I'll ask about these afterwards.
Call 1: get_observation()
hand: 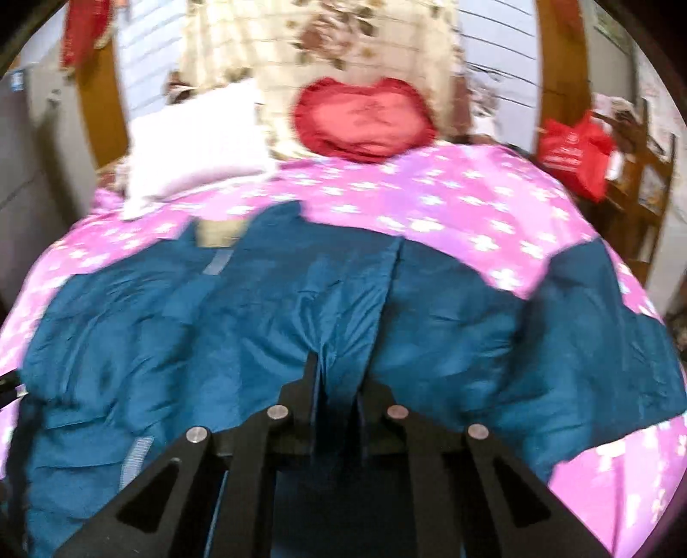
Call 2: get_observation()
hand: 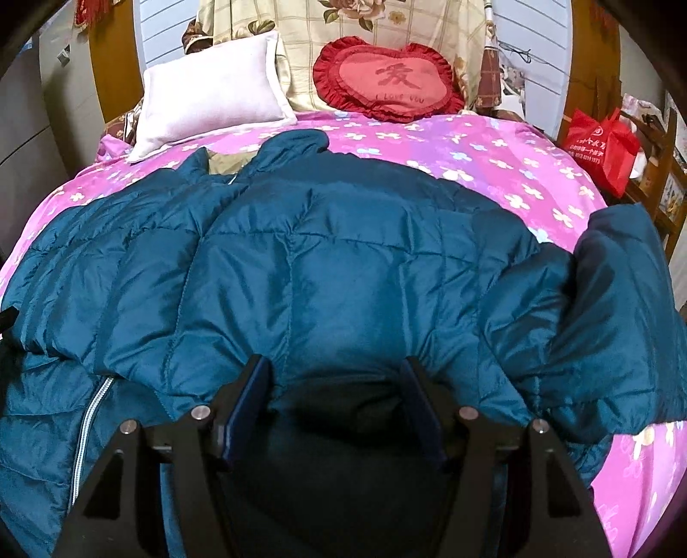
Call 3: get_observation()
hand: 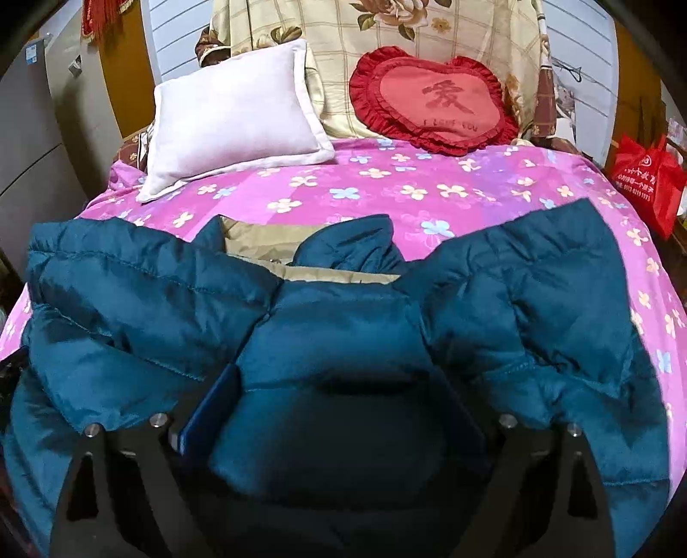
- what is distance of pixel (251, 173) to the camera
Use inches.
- Around 16.7 in
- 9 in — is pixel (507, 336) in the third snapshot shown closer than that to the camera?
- Yep
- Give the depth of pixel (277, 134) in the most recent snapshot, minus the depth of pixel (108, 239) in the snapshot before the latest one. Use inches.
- 11.7 in
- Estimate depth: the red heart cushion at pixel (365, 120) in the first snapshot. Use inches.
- Around 25.9 in
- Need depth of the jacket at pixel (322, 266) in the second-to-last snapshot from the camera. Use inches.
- Around 5.0 in
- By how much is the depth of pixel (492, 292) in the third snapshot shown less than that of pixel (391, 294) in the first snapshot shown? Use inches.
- 4.2 in
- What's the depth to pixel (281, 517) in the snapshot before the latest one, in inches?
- Around 2.8 in
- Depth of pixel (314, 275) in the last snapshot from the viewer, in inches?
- Around 6.7 in
